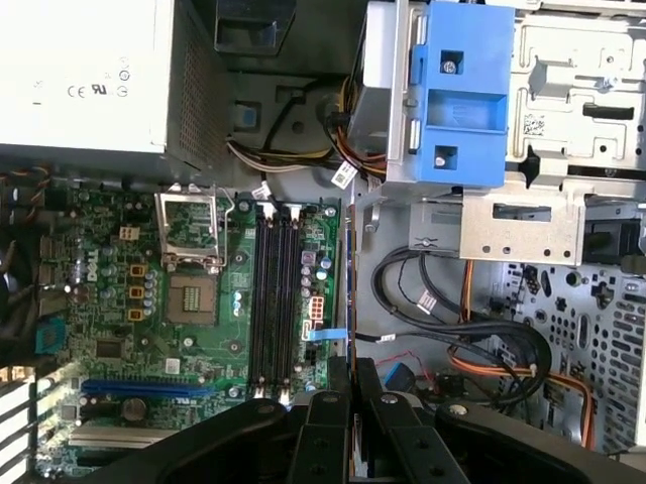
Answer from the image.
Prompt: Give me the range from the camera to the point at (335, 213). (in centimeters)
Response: 33.6

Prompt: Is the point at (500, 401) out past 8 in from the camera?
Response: yes

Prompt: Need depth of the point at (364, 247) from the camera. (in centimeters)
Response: 35.0

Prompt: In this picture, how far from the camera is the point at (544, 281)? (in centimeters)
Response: 29.3

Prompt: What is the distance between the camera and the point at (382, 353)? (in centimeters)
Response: 35.1

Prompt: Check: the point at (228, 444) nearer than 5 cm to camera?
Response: no

